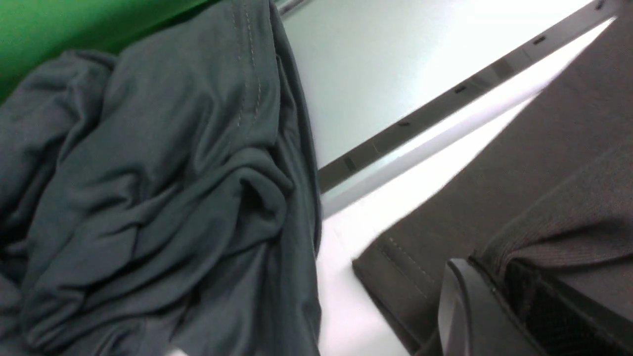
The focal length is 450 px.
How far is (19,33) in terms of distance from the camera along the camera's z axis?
0.593ft

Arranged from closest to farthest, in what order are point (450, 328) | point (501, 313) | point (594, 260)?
point (501, 313) → point (450, 328) → point (594, 260)

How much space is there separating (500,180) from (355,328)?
0.272 ft

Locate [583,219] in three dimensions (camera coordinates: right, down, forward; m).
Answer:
(0.093, 0.012, 0.157)

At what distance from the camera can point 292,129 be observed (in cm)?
18.6

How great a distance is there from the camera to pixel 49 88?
17.0 cm

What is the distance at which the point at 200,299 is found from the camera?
7.06 inches

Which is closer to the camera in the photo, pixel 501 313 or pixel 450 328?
pixel 501 313

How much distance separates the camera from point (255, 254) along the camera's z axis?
0.179 metres

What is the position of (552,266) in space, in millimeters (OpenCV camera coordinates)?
(82, 29, 158)

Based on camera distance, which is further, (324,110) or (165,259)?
(324,110)

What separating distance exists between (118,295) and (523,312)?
13.8 cm

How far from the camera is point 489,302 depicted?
95mm

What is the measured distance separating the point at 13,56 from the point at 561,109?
0.224m

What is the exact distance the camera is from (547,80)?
18.0 centimetres

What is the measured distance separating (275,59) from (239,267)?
0.086m

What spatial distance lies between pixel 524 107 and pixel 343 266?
0.098m

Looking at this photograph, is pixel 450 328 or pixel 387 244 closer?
pixel 450 328

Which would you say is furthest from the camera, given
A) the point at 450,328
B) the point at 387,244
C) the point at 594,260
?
the point at 387,244

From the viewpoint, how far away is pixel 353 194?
19.1cm

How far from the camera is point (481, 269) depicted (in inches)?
4.28

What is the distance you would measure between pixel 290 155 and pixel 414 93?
61 mm

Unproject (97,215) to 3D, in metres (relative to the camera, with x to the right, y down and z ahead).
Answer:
(-0.081, 0.012, 0.164)
